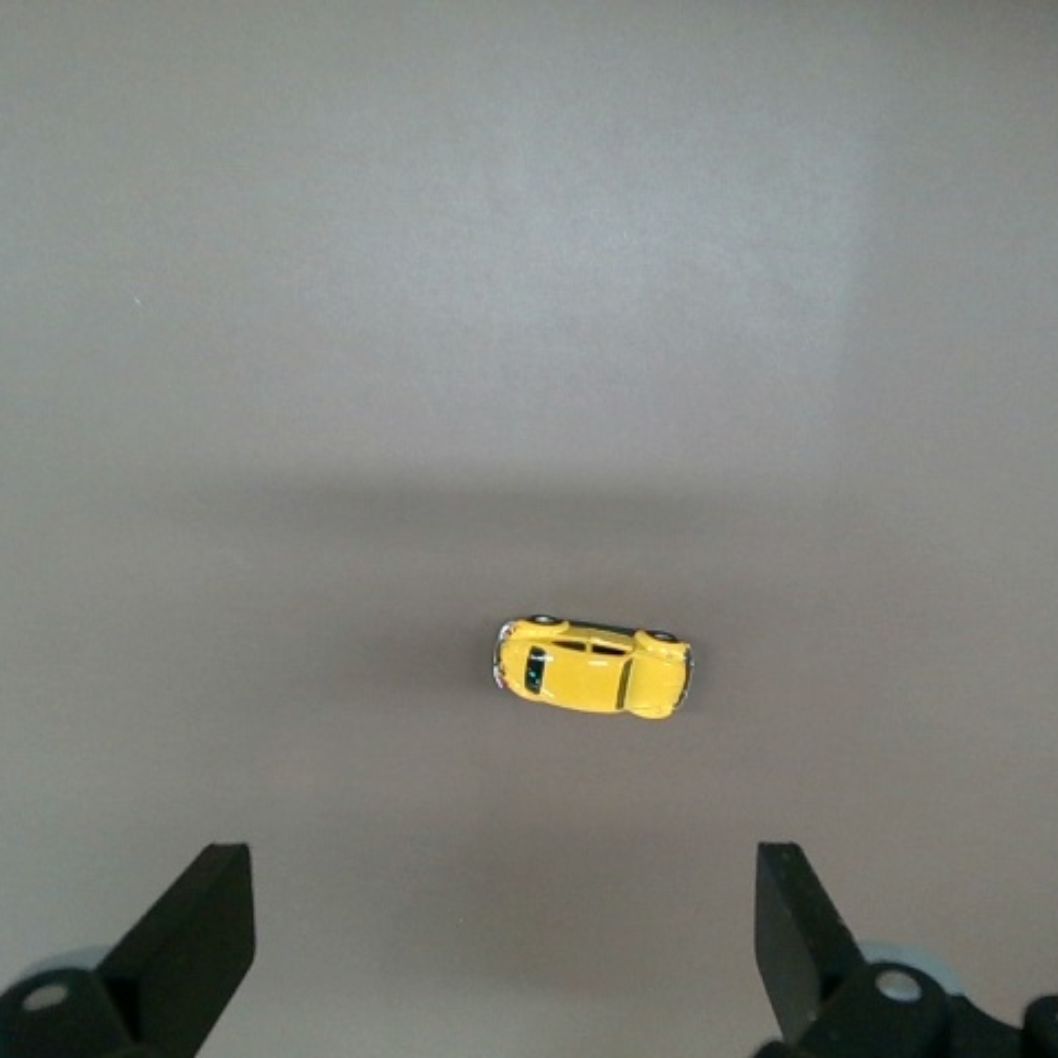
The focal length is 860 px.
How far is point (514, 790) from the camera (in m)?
0.52
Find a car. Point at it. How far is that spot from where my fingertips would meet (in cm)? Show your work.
Where the fingertips would meet: pixel (506, 861), depth ≈ 16.4 cm
Car: pixel (585, 666), depth ≈ 46.2 cm
Forward = object depth - fingertip depth = 46.2 - 16.4 = 29.8 cm
Right of the fingertips ≈ 2.4 cm
Down from the fingertips ≈ 0.7 cm
Distance = sqrt(forward^2 + right^2 + down^2) = sqrt(29.8^2 + 2.4^2 + 0.7^2) = 29.9 cm
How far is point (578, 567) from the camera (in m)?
0.49
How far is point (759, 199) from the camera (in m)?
0.45
